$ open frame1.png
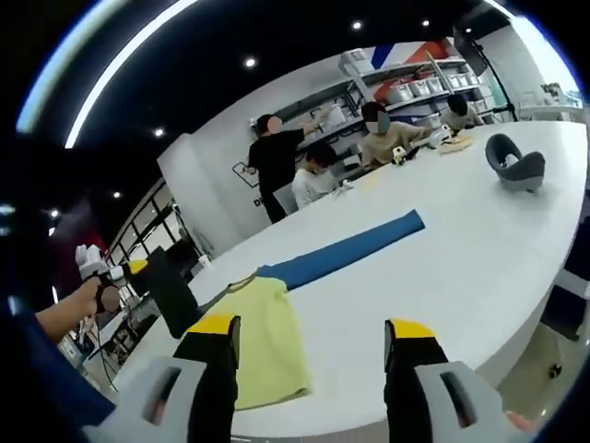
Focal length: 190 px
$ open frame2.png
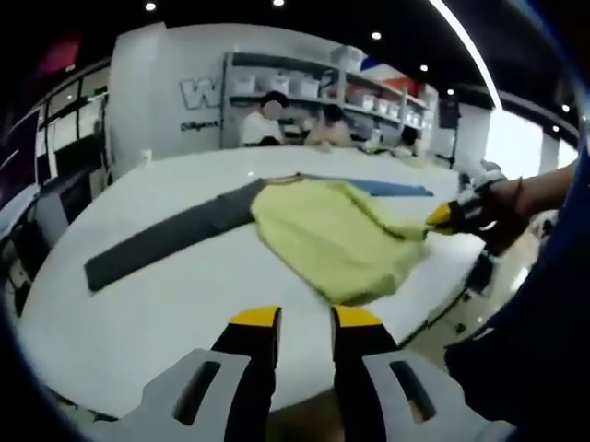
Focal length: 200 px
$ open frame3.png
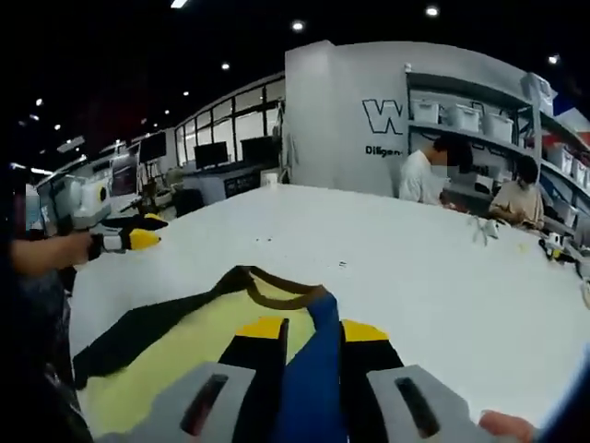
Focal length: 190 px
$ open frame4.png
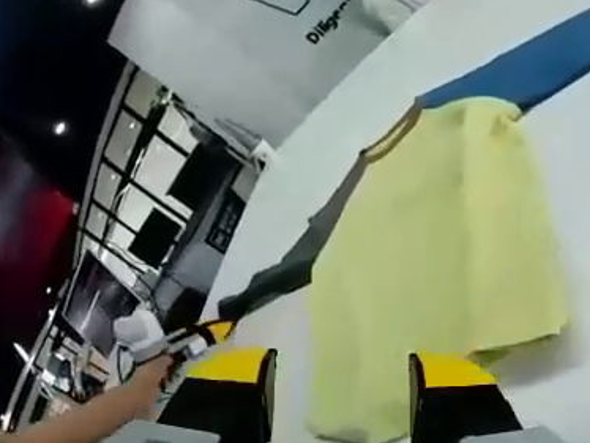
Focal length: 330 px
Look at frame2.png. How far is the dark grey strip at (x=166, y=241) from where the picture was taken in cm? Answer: The distance from the camera to the dark grey strip at (x=166, y=241) is 25.7 centimetres.
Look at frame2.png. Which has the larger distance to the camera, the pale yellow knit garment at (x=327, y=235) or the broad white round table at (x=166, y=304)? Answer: Given the pale yellow knit garment at (x=327, y=235) and the broad white round table at (x=166, y=304), the farther one from the lens is the pale yellow knit garment.
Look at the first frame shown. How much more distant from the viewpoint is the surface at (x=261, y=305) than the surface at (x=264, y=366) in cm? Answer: Along the depth axis, the surface at (x=261, y=305) lies beyond the surface at (x=264, y=366) by 13.9 centimetres.
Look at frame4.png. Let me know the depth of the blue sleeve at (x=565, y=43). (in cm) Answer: The blue sleeve at (x=565, y=43) sits 23.5 centimetres from the camera.
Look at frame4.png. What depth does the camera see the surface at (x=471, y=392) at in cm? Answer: The surface at (x=471, y=392) lies at roughly 7.2 centimetres from the camera.
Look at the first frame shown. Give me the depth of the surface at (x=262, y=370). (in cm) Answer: The estimated depth of the surface at (x=262, y=370) from the camera is 21.3 centimetres.
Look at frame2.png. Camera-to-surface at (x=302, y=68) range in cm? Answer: Seen from the camera, the surface at (x=302, y=68) lies at a depth of 224.9 centimetres.
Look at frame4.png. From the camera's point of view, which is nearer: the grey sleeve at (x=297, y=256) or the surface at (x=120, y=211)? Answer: Comparing how far the grey sleeve at (x=297, y=256) and the surface at (x=120, y=211) are from the camera, the nearer is the grey sleeve at (x=297, y=256).
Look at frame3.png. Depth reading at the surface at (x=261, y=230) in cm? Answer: Judging by eye, the surface at (x=261, y=230) is 55.8 centimetres from the camera.
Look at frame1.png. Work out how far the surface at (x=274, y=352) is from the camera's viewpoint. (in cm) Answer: Along the camera's viewing axis, the surface at (x=274, y=352) is 24.2 centimetres out.
